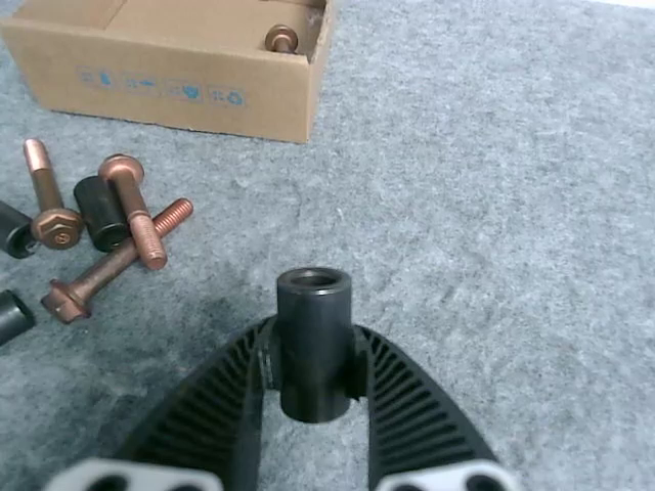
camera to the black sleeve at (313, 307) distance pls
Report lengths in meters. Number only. 0.115
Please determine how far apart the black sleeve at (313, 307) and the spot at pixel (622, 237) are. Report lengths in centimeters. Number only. 18.7
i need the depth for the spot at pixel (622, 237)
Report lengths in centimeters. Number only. 23.0
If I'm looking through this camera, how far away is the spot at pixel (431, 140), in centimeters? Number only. 26.4
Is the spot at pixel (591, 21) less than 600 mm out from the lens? yep
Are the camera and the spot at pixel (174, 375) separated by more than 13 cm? yep
